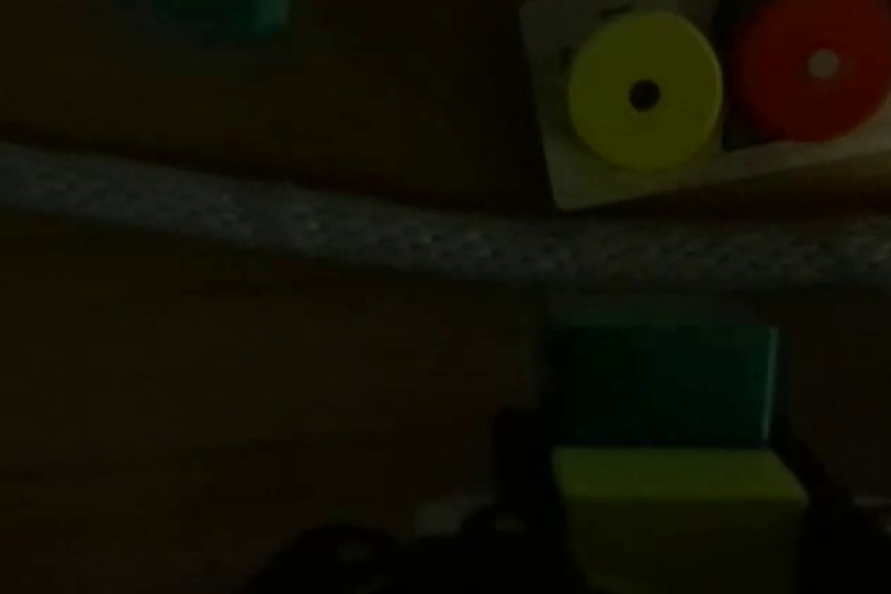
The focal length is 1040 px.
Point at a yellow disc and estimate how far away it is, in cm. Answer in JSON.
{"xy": [642, 94], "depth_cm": 24.8}
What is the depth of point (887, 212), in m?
0.277
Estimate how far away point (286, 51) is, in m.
0.279
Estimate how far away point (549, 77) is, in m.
0.266
